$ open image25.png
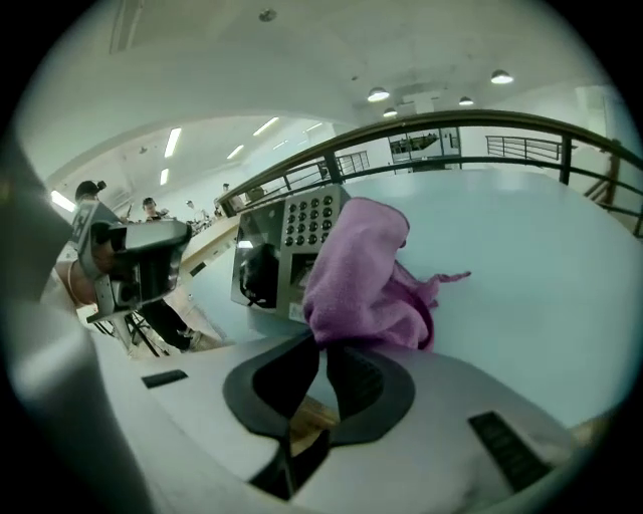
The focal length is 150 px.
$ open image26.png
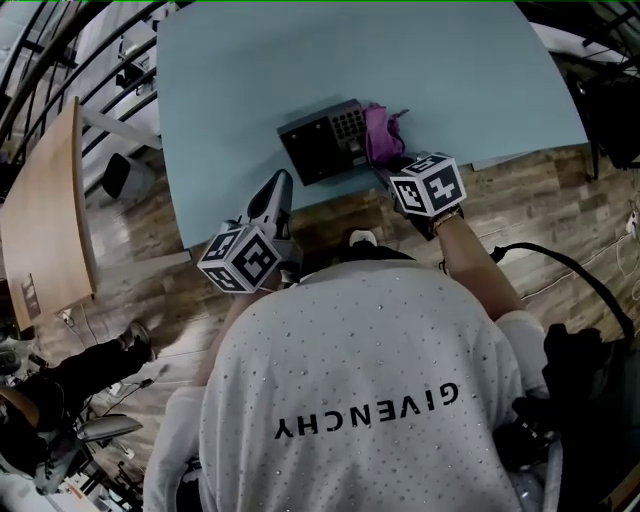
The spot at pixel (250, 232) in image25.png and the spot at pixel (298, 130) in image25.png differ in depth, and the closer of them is the spot at pixel (250, 232) in image25.png.
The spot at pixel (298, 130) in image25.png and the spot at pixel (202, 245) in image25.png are 222.2 inches apart.
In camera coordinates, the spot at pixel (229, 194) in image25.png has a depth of 56.3 inches.
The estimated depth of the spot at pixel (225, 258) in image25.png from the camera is 16.6 inches.
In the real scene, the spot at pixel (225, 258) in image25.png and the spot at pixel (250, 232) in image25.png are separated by 12.0 inches, point to point.
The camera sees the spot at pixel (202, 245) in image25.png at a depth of 31.6 inches.
